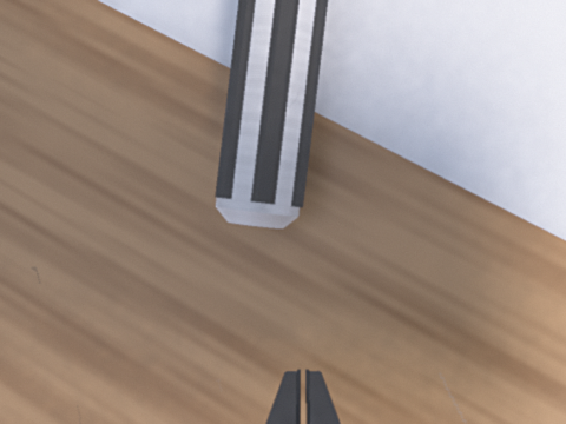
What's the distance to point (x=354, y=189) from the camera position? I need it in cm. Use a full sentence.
From the viewpoint of this photo, point (x=354, y=189) is 16.0 centimeters away.

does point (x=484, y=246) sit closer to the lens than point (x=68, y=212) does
Yes

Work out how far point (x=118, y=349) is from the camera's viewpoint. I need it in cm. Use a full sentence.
Point (x=118, y=349) is at a depth of 17.3 centimeters.

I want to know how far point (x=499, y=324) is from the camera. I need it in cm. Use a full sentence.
By my estimate, point (x=499, y=324) is 15.1 centimeters from the camera.

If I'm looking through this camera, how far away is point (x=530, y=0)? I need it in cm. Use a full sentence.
Looking through the camera, point (x=530, y=0) is about 15.2 centimeters away.

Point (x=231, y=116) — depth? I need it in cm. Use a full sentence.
From the viewpoint of this photo, point (x=231, y=116) is 14.8 centimeters away.

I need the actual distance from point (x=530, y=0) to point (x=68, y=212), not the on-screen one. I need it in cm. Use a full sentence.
The estimated distance from point (x=68, y=212) to point (x=530, y=0) is 11.9 centimeters.

